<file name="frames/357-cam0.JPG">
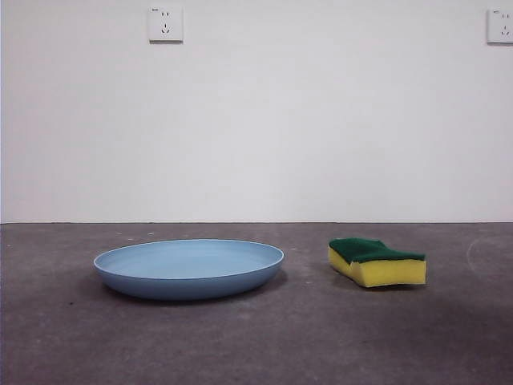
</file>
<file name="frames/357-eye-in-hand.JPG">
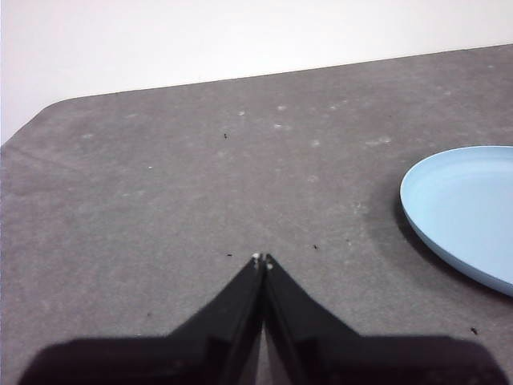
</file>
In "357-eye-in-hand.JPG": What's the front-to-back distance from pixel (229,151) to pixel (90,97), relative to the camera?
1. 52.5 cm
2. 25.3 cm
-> 2
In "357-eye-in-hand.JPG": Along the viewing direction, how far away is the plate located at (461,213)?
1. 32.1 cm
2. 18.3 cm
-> 1
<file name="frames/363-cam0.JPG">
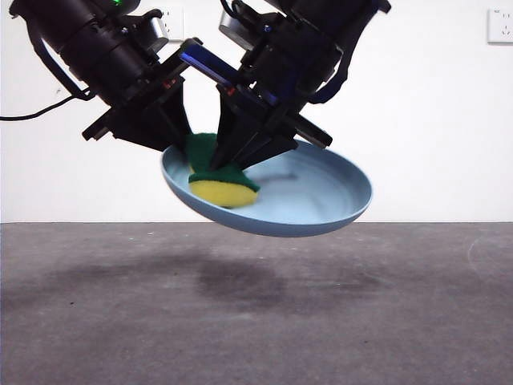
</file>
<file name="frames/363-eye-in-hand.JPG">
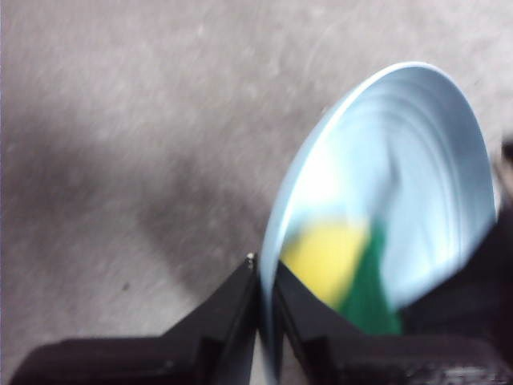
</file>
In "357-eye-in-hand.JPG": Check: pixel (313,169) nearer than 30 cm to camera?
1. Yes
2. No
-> 2
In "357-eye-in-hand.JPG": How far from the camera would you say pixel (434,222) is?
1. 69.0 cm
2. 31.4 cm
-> 2
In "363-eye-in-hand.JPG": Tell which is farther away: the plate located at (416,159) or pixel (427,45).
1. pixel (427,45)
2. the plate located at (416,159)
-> 1
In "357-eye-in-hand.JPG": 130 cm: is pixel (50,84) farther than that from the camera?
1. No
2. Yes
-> 1
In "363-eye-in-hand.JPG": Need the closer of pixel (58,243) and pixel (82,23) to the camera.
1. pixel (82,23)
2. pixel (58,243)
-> 2
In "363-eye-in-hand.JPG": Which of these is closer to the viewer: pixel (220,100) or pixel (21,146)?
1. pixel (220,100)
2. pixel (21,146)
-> 2
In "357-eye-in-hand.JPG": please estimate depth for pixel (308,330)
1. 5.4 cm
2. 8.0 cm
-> 2
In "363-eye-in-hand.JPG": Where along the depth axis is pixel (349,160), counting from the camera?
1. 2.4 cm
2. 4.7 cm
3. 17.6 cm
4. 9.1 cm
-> 3
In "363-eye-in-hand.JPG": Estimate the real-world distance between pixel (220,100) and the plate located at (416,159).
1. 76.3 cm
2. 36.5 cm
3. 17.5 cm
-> 3
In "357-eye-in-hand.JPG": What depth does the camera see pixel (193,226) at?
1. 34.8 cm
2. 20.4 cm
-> 1
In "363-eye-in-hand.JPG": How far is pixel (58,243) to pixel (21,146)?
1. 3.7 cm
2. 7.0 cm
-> 2
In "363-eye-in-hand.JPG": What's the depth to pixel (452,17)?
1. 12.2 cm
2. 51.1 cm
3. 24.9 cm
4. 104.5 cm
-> 2
